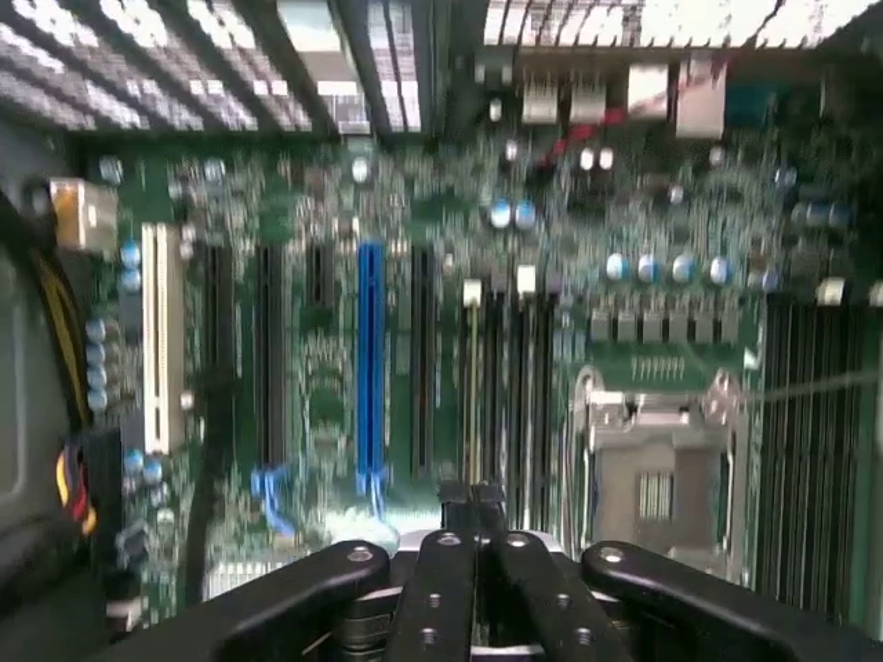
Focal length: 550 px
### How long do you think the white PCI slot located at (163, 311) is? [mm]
Approximately 87 mm

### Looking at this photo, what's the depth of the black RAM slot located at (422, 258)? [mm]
Approximately 215 mm

